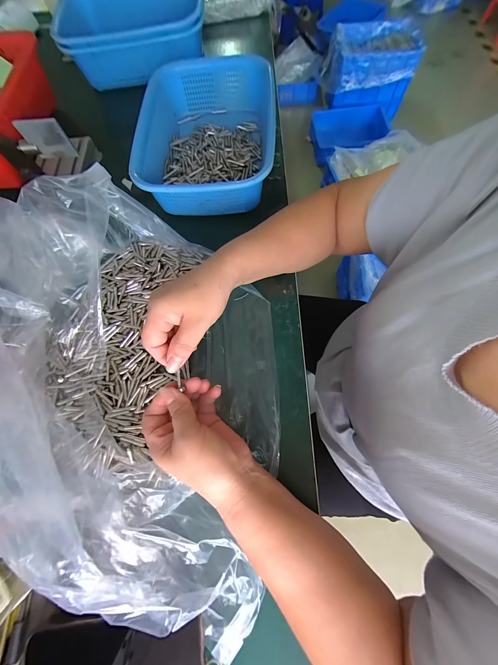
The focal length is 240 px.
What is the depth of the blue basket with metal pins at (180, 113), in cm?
40.6
